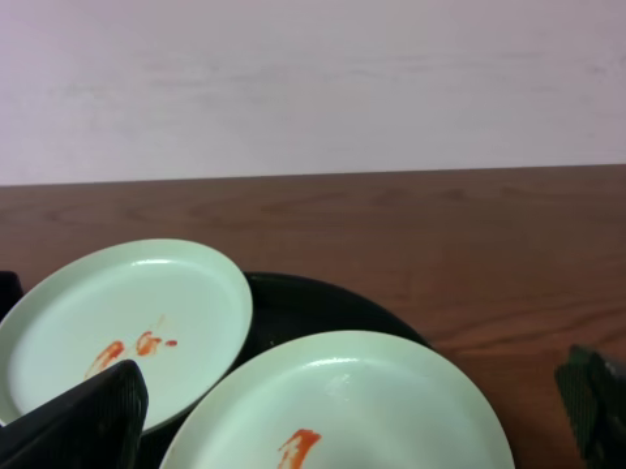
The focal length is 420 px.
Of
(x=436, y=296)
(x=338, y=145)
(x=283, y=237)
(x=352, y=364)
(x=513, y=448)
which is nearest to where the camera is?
(x=513, y=448)

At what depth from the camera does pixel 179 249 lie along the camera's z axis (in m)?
0.383

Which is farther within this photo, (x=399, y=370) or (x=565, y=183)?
(x=565, y=183)

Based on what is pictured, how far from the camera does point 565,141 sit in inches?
21.33

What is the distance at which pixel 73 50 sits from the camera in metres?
0.565

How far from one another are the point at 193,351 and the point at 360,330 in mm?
124

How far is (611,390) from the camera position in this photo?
7.4 cm

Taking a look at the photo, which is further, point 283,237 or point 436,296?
point 283,237

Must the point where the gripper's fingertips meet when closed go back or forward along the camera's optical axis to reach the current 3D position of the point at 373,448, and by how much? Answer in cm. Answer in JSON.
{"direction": "forward", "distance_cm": 15.3}

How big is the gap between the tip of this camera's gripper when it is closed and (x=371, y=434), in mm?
185

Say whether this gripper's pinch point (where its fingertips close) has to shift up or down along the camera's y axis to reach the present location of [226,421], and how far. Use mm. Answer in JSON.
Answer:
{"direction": "down", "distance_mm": 82}

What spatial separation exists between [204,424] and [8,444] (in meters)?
0.214

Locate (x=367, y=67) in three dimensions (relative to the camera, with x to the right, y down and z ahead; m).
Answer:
(0.069, -0.211, 0.527)

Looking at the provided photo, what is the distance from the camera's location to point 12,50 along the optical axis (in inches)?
22.69

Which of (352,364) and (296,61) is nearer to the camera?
(352,364)

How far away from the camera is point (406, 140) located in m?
0.567

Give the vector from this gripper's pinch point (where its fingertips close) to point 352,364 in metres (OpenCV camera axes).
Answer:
(0.022, 0.055, 0.196)

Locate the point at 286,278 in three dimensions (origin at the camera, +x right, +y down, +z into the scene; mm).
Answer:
(-23, 39, 378)

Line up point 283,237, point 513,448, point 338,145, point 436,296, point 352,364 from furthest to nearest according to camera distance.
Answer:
point 338,145, point 283,237, point 436,296, point 352,364, point 513,448

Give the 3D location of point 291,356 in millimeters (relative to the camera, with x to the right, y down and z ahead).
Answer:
(-14, 84, 293)

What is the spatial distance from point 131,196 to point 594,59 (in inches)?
24.71

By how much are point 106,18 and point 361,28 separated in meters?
0.319

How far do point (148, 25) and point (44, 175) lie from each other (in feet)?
0.968

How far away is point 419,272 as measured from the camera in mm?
394

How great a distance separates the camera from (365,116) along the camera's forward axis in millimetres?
558

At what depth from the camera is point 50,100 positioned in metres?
0.605

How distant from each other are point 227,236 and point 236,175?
166mm
